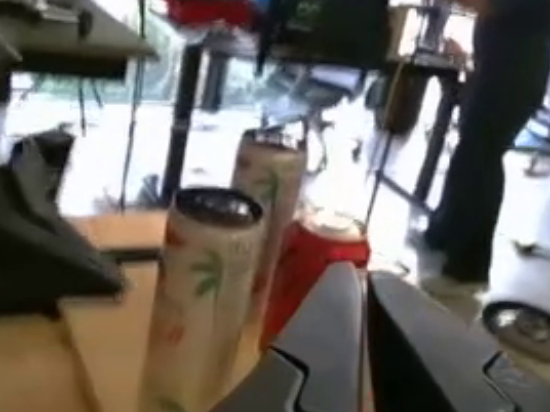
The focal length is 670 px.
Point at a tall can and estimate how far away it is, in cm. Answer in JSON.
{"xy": [216, 216], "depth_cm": 37.0}
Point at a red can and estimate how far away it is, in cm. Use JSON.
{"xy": [327, 240], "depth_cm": 46.6}
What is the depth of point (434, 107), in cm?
370.2
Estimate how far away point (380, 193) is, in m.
3.537
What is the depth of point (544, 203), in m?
3.896
